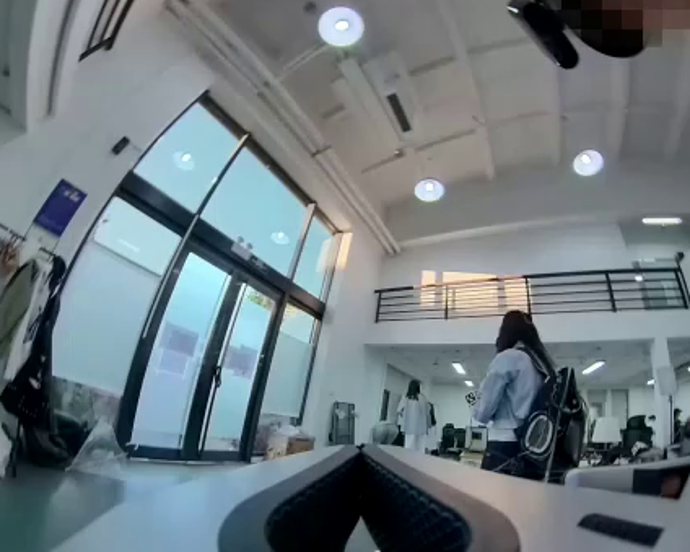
(1) Now determine: the point at (x=200, y=197) or the point at (x=235, y=127), which is farther from the camera?
Solution: The point at (x=235, y=127) lies farther out.
(2) Need depth of the point at (x=396, y=144) from the camera. In feet, please. Round it.
Solution: The point at (x=396, y=144) sits about 14 feet away.
(3) I'd like the distance from the camera to the point at (x=200, y=458). In feet, please. Round it.
Solution: Estimated at 7 feet.
(4) Of the two, the point at (x=327, y=372) and the point at (x=174, y=394), which one is farther back?
Solution: The point at (x=327, y=372) is the farther one.
